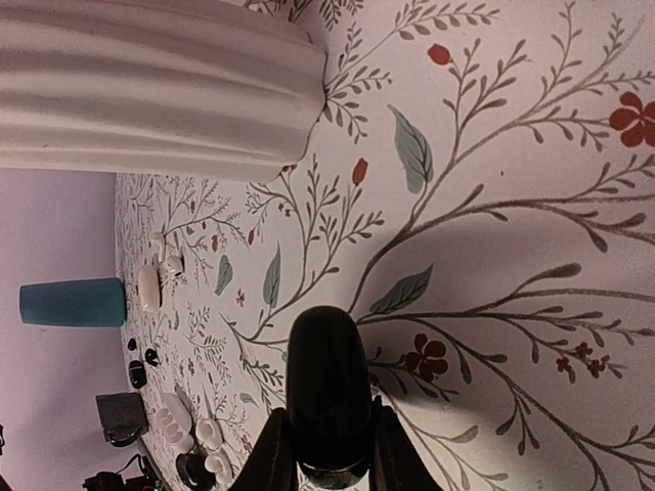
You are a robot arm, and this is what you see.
Relative to the camera, the surface at (x=530, y=419) sits at a depth of 0.075 m.
Depth comparison of the surface at (x=405, y=408) and the surface at (x=280, y=167): the farther is the surface at (x=280, y=167).
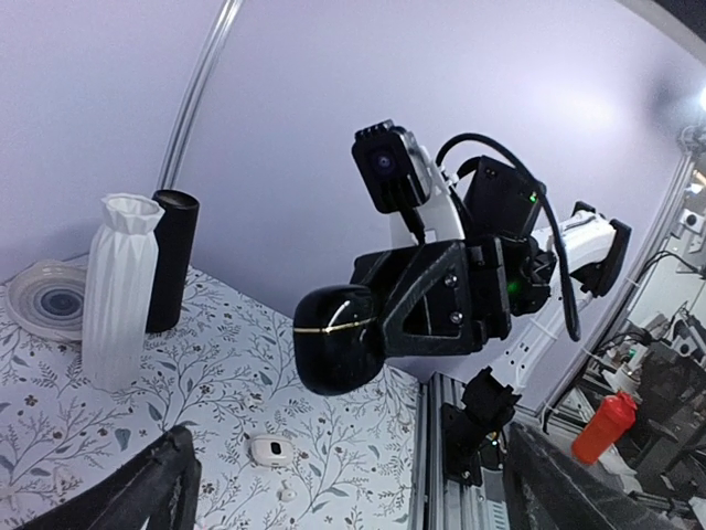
Relative to the camera, the surface at (x=532, y=142) sits at a depth of 0.636 m.
Depth comparison of the surface at (x=360, y=497) and the surface at (x=295, y=378): the farther is the surface at (x=295, y=378).
